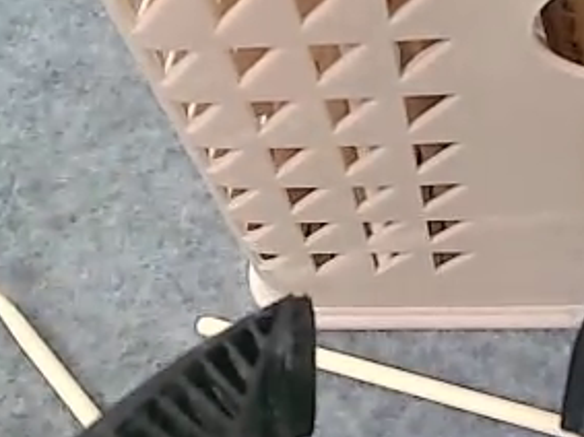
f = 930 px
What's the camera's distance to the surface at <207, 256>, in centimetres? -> 28.9 centimetres from the camera.
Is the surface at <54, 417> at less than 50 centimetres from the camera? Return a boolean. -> true
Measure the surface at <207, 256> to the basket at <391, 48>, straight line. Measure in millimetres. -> Looks like 138 millimetres.
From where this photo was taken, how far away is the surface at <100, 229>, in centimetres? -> I'd estimate 30.3 centimetres.
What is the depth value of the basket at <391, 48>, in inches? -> 6.5 inches from the camera.
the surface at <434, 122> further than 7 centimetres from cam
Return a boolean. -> true
